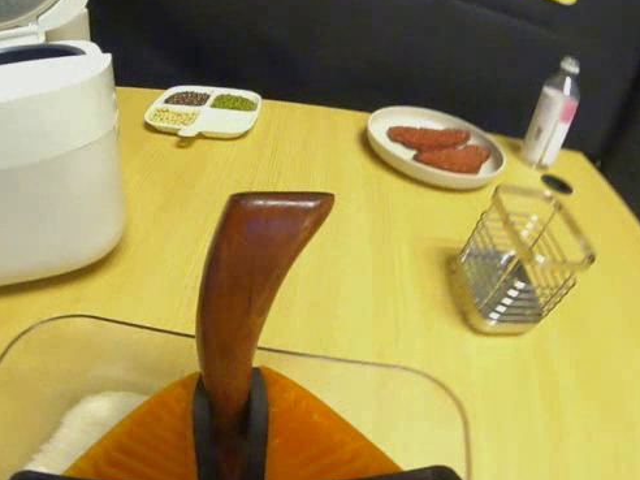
Of the spot at pixel (226, 266) and the spot at pixel (527, 53), the one in front from the camera's view is the spot at pixel (226, 266).
How much farther the spot at pixel (319, 150) is than the spot at pixel (509, 267) from the camera: 22.7 centimeters.
Straight-line distance, the spot at pixel (319, 150) to the spot at pixel (437, 372): 35.2 centimeters.
From the lens, the spot at pixel (340, 3) is about 61.3 centimeters away.
The spot at pixel (47, 398) sits 19.8 centimeters from the camera.
The distance of the spot at pixel (527, 53) from the spot at pixel (226, 266) is about 84.8 centimeters.
Measured from the camera, the spot at pixel (437, 372) is 27.8 centimeters away.
A straight line from the spot at pixel (340, 3) to the spot at pixel (509, 267) would be 58.5 centimeters long.
